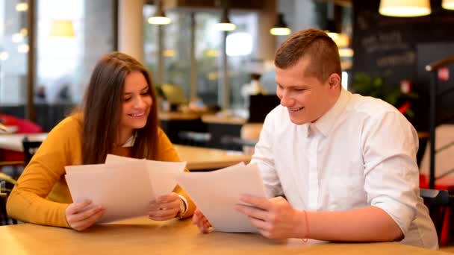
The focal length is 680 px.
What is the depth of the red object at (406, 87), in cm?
860.2
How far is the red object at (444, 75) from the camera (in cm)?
775.4
